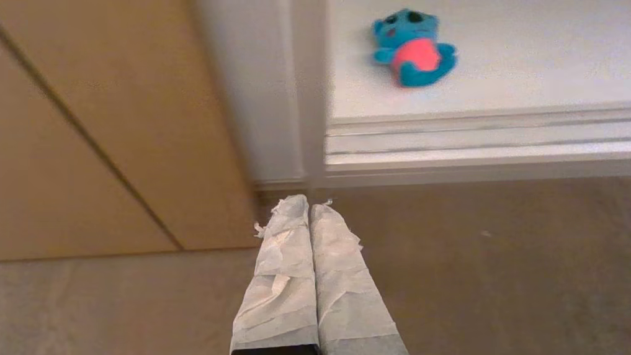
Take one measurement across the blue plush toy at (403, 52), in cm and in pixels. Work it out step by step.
Actual size ≈ 11.2 cm
Edge pixels: (383, 64), (437, 32)
Apparent size = √((437 − 383)² + (64 − 32)²) = 63 px
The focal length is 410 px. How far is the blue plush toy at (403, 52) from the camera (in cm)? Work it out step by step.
Distance from the camera = focal length × actual size ÷ apparent size = 410 × 11.2 ÷ 63 = 72.9 cm
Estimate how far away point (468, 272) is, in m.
0.69
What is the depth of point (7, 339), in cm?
73.4
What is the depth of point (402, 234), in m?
0.73
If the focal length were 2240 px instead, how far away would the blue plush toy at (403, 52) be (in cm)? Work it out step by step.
Distance from the camera = focal length × actual size ÷ apparent size = 2240 × 11.2 ÷ 63 = 398.2 cm
